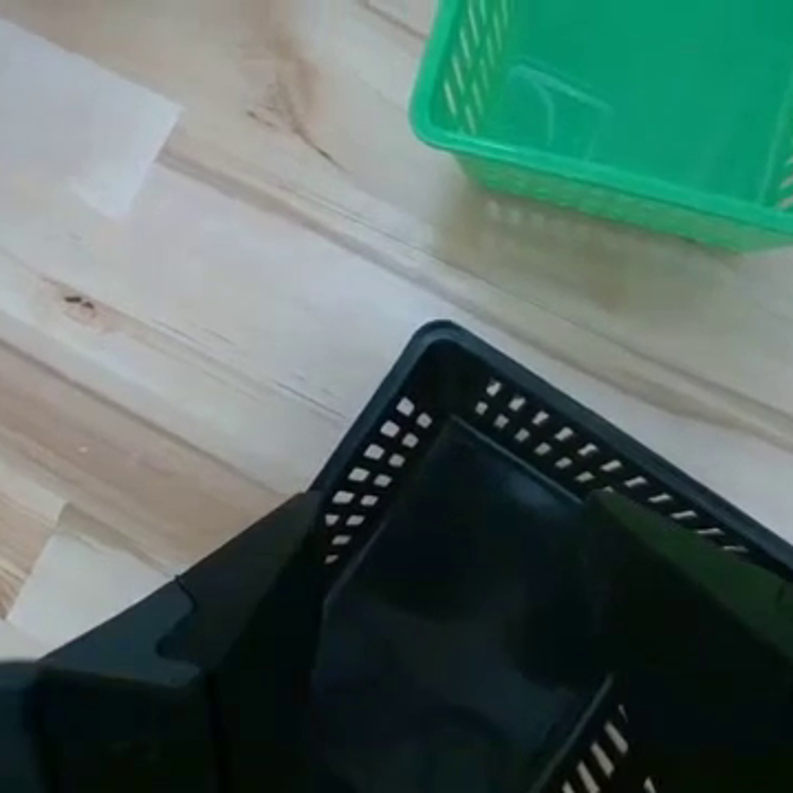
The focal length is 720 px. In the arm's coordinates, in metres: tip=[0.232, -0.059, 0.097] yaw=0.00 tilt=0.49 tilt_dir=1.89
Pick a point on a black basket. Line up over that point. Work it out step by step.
Black basket: pixel (437, 472)
Spot straight below the gripper: (481, 501)
Gap right in the picture ~ -0.013 m
Gap up in the picture ~ 0.008 m
Picture right, in the arm's axes = (cos(yaw), sin(yaw)) = (cos(0.00), sin(0.00)) = (1.000, 0.000)
Picture up, in the arm's axes = (-sin(yaw), cos(yaw)) = (0.000, 1.000)
Move = gap right * picture right + gap up * picture up = -0.013 * (1.000, 0.000) + 0.008 * (0.000, 1.000) = (-0.013, 0.008) m
Goal = tip + move = (0.232, -0.059) + (-0.013, 0.008) = (0.219, -0.051) m
Length of the move = sqrt((-0.013)**2 + 0.008**2) = 0.015 m
Lined up before moving (within 0.02 m)? 0.015 < 0.02, so yes
